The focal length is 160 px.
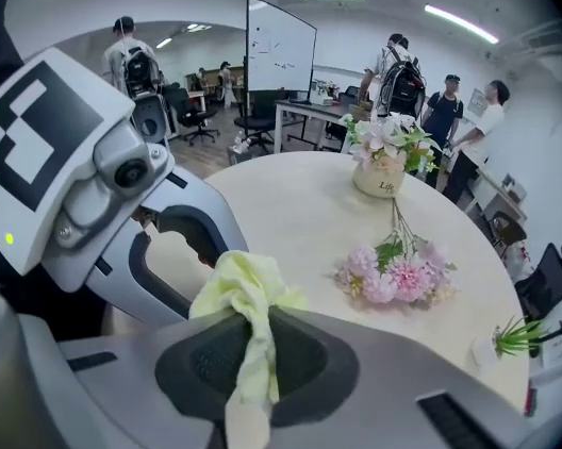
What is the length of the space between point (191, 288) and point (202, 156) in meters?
2.45

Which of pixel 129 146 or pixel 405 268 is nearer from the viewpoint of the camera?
pixel 129 146

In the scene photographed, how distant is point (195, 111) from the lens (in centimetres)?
222.0

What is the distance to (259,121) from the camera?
5.664 ft

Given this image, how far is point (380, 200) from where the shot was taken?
37.6cm

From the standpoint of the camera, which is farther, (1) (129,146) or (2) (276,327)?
(2) (276,327)

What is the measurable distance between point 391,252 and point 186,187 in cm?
26.0

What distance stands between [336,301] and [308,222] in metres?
0.14

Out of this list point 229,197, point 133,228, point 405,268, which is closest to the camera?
point 133,228

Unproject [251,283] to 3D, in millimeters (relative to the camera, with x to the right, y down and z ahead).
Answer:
(-20, 41, 105)

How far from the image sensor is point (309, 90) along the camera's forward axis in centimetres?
203.0

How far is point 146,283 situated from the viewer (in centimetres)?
7.6

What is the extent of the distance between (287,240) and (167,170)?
0.20 m

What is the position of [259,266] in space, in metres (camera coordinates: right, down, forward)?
(-0.015, 0.030, 0.110)

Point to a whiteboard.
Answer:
(281, 43)

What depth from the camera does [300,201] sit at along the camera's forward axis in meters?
0.34

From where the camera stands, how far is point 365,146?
11.94 inches

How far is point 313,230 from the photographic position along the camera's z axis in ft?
0.93
